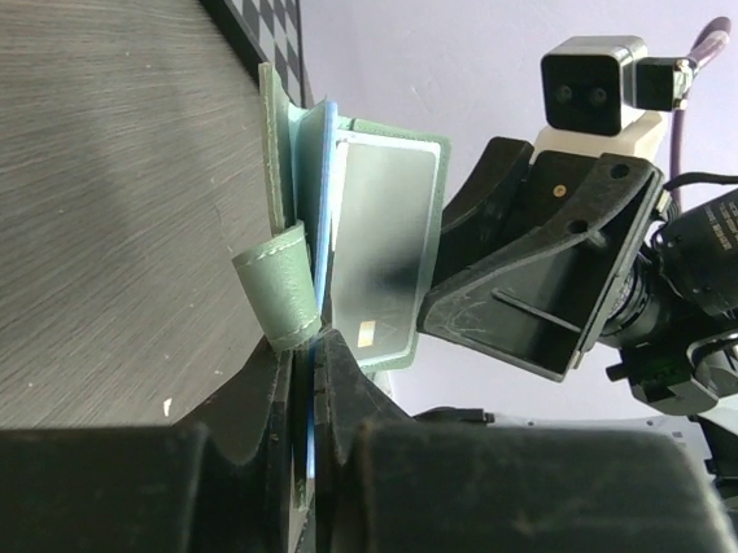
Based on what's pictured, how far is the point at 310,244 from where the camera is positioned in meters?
0.127

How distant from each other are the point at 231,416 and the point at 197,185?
0.314 m

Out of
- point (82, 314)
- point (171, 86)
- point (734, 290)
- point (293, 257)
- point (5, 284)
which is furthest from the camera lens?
point (171, 86)

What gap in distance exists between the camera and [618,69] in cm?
26.0

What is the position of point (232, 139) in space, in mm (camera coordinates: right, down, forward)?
(-111, -112, 443)

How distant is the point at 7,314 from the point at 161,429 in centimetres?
20.5

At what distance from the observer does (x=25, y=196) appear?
0.710 ft

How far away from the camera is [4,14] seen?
8.59 inches

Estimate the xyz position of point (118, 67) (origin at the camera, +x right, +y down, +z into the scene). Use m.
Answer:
(-0.139, -0.116, 0.295)

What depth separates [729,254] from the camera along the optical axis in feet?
0.957

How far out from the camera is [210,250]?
1.227 ft

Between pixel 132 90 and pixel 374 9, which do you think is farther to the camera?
pixel 374 9

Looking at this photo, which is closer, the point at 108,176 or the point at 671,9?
the point at 108,176

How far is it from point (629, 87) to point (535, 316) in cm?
11.8

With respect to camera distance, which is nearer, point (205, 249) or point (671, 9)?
point (205, 249)

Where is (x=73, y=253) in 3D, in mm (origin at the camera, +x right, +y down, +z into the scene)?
(-134, -11, 241)

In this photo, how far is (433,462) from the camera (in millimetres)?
34

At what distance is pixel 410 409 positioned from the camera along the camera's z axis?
3.030 feet

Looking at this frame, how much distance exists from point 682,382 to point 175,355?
0.294 m

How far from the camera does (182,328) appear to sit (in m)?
0.323

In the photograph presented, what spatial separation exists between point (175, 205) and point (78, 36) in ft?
0.357

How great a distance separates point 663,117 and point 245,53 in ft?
1.106

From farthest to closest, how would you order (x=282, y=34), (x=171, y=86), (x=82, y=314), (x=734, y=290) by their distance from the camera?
(x=282, y=34) → (x=171, y=86) → (x=734, y=290) → (x=82, y=314)
